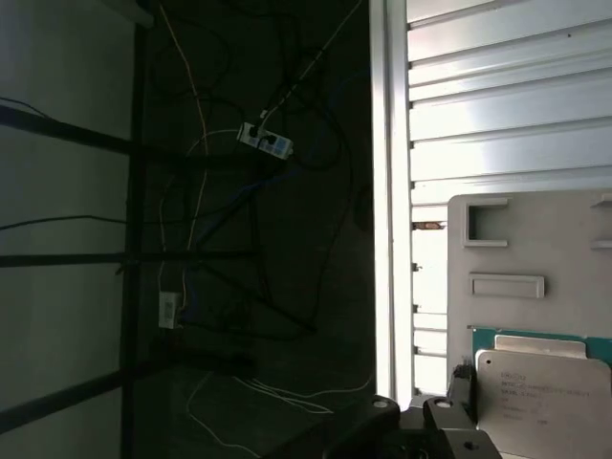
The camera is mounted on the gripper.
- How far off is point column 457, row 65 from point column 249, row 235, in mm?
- The distance is about 1123 millimetres.
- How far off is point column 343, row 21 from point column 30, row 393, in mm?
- The distance is about 1667 millimetres.
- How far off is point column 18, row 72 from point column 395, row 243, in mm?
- The distance is about 1481 millimetres.
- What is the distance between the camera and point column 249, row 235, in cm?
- It's 139.8 centimetres away.
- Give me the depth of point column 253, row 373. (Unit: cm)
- It's about 136.2 centimetres away.
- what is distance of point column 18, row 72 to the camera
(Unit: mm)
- That's 1252 millimetres.
